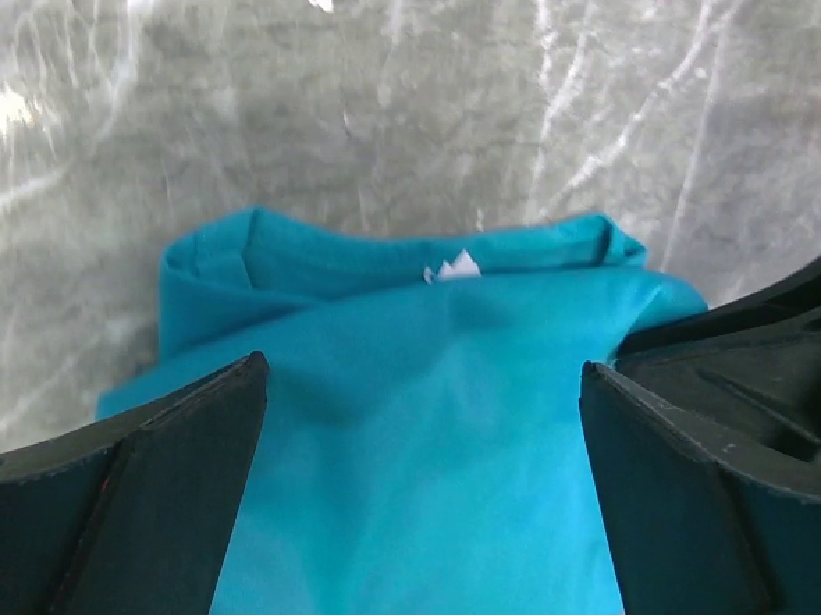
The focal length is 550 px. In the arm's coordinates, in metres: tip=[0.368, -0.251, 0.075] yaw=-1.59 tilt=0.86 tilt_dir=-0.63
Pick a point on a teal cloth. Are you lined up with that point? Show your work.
Teal cloth: pixel (419, 504)
Going straight down, the gripper lands at: (357, 337)
Offset right in the image ~ 0.023 m
Offset up in the image ~ -0.071 m
Image right, in the arm's axes = (cos(yaw), sin(yaw)) = (cos(-1.59), sin(-1.59)) = (-0.019, -1.000)
Image up, in the arm's axes = (-sin(yaw), cos(yaw)) = (1.000, -0.019)
Move = offset right * image right + offset up * image up = 0.023 * (-0.019, -1.000) + (-0.071) * (1.000, -0.019) = (-0.071, -0.022) m
Target = tip + move = (0.368, -0.251) + (-0.071, -0.022) = (0.297, -0.273) m
Distance to move = sqrt((-0.071)**2 + (-0.022)**2) = 0.074 m
Lined up (within 0.02 m)? 0.074 >= 0.02, so no
